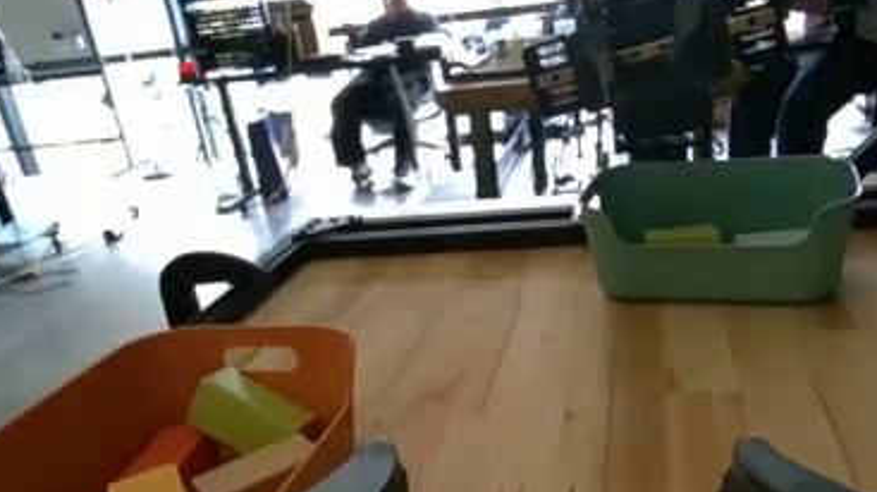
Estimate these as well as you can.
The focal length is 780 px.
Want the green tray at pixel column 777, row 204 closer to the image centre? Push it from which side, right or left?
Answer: right
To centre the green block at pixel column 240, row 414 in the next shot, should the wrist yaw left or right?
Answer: left
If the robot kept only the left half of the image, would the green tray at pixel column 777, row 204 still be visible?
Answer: no
